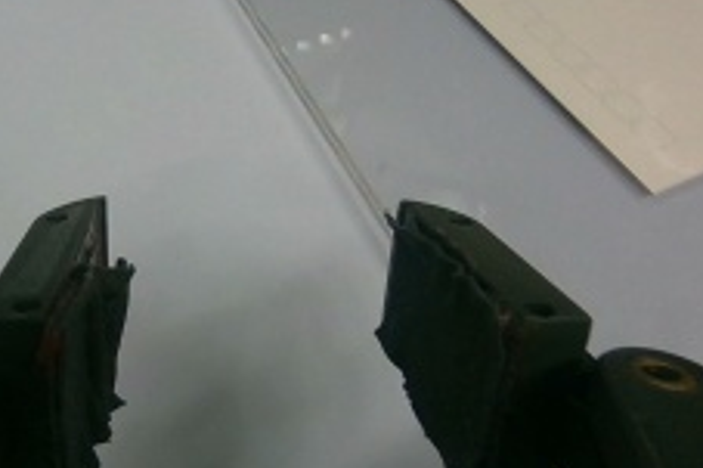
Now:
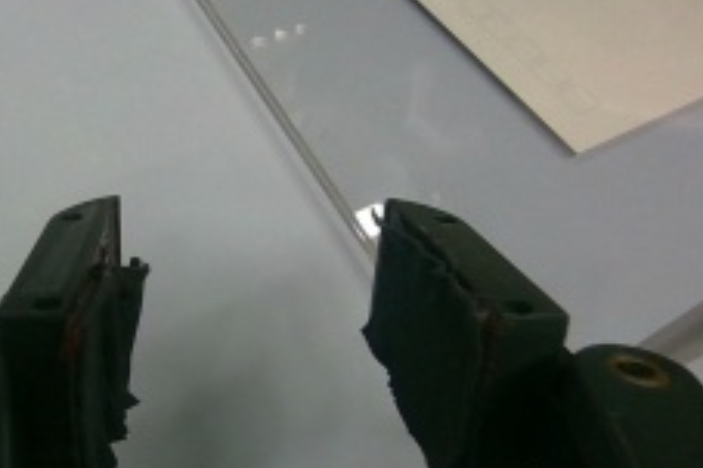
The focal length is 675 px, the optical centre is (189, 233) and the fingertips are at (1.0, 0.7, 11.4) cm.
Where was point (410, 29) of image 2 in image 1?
[465, 44]
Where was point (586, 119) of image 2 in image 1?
[663, 155]
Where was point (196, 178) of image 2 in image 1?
[225, 181]
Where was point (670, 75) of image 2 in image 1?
out of view
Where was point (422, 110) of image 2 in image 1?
[478, 131]
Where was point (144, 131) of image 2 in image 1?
[171, 132]
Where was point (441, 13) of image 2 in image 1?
[500, 31]
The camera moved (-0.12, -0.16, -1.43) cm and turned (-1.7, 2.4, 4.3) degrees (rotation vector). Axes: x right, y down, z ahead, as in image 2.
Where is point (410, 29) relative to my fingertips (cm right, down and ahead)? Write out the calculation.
In image 1: (465, 44)
Lens distortion: small
Without the rotation = (465, 44) rotated by (1.7, -2.4, -4.3) degrees = (419, 6)
Disparity in y = 6 - 29 = -23 px
Pixels from centre = 6 - 233 = -227 px
Depth = (focal length × move down - pixels from centre × move ahead) / disparity = (675 × (-0.16) - (-227) × (-1.43)) / (-23) = (-108 - 324.61) / (-23) = -432.61 / (-23) = 18.8 cm
Right of the camera = (x - centre x) × depth / focal length = (410 - 189) × 18.8 / 675 = 6.2 cm
Down from the camera = (y - centre y) × depth / focal length = (29 - 233) × 18.8 / 675 = -5.7 cm
From the fingertips = (right, down, depth) - fingertips = (6.2, -5.7, 18.8) - (1.0, 0.7, 11.4) = (5.2, -6.4, 7.4) cm
Between the fingers? no
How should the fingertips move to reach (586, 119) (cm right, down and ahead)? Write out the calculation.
In image 1: (663, 155)
Lens distortion: small
Without the rotation = (663, 155) rotated by (1.7, -2.4, -4.3) degrees = (616, 104)
Disparity in x = 616 - 586 = 30 px
Pixels from centre = 616 - 189 = 427 px
Depth = (focal length × move right - pixels from centre × move ahead) / disparity = (675 × (-0.12) - 427 × (-1.43)) / 30 = (-81 - (-610.61)) / 30 = 529.61 / 30 = 17.7 cm
Right of the camera = (x - centre x) × depth / focal length = (586 - 189) × 17.7 / 675 = 10.4 cm
Down from the camera = (y - centre y) × depth / focal length = (119 - 233) × 17.7 / 675 = -3.0 cm
From the fingertips = (right, down, depth) - fingertips = (10.4, -3.0, 17.7) - (1.0, 0.7, 11.4) = (9.4, -3.7, 6.3) cm
Between the fingers? no
